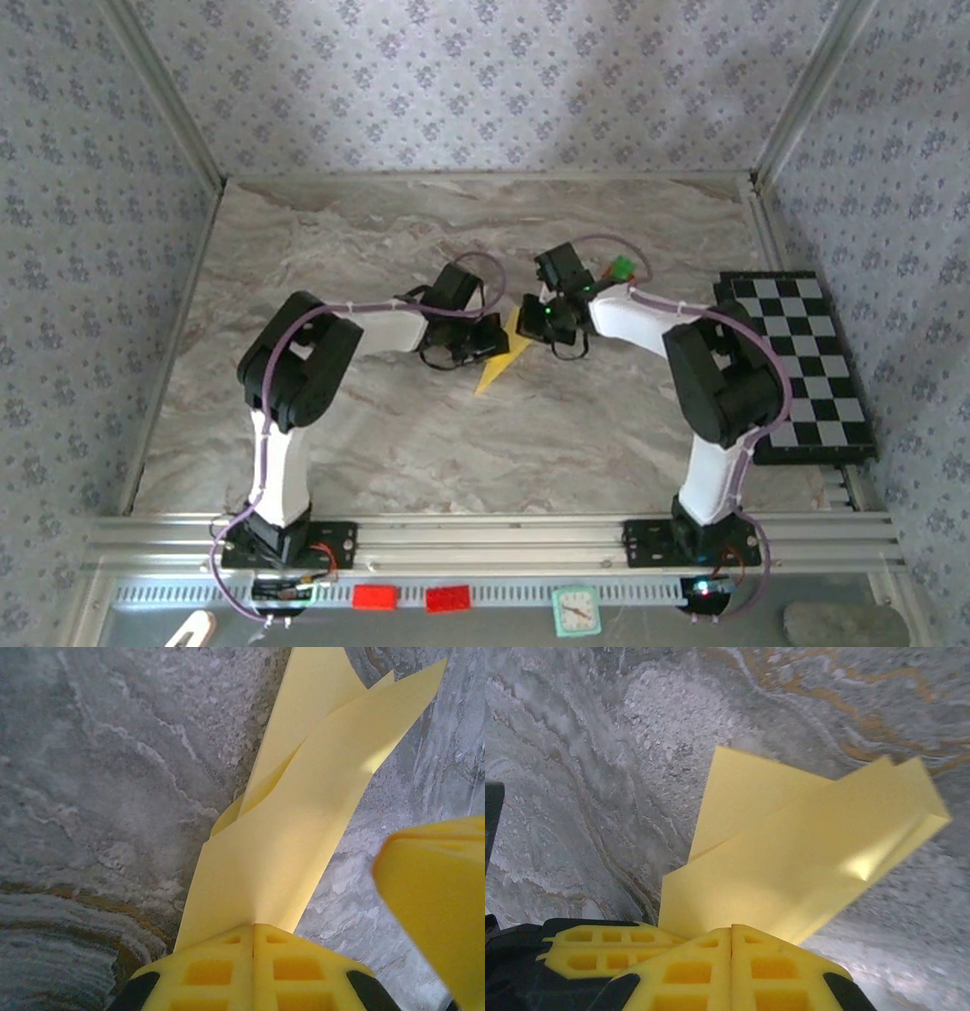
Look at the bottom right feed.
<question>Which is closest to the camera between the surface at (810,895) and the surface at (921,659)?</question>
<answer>The surface at (921,659)</answer>
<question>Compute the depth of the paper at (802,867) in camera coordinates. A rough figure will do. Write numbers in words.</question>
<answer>Four inches</answer>
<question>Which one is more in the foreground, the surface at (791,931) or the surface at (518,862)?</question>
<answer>The surface at (791,931)</answer>
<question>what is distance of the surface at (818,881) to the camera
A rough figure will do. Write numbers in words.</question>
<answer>Four inches</answer>
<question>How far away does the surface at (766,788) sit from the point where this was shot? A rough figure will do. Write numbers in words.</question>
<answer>Four inches</answer>
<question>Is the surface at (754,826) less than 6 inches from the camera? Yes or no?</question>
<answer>Yes</answer>
